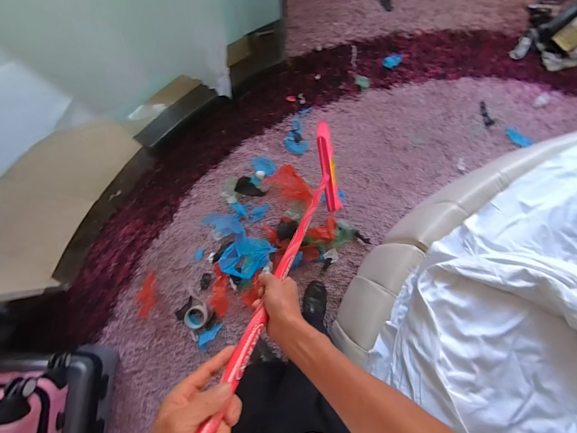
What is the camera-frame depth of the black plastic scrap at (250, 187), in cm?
117.2
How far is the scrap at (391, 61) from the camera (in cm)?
126.4
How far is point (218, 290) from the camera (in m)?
1.127
